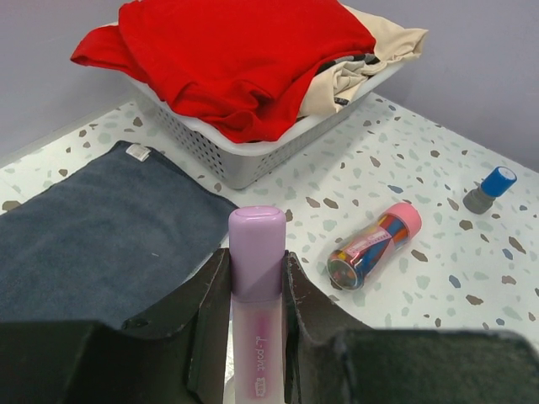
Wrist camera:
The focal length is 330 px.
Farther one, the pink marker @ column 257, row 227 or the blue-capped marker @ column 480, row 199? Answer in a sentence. Of the pink marker @ column 257, row 227 and the blue-capped marker @ column 480, row 199, the one with the larger depth is the blue-capped marker.
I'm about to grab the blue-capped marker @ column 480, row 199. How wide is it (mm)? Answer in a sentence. A gripper closing on the blue-capped marker @ column 480, row 199 needs an opening of about 24 millimetres.
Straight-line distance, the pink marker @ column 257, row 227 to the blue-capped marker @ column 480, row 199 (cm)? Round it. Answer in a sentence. In the real scene, the pink marker @ column 257, row 227 and the blue-capped marker @ column 480, row 199 are separated by 41 centimetres, point to point.
